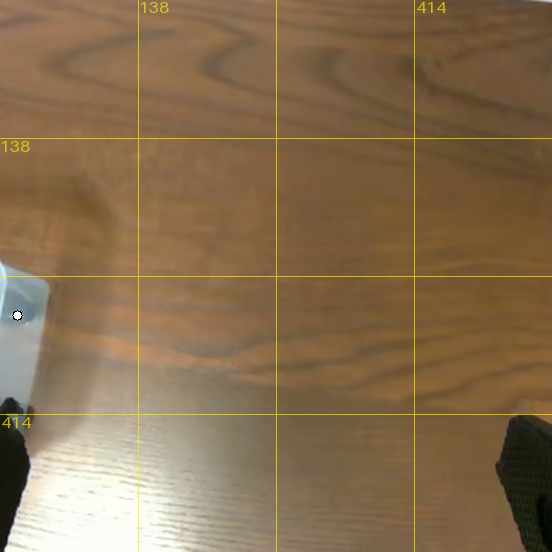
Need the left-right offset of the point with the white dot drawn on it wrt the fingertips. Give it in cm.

left: 19.4 cm

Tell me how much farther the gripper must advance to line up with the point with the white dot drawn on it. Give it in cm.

27.2 cm

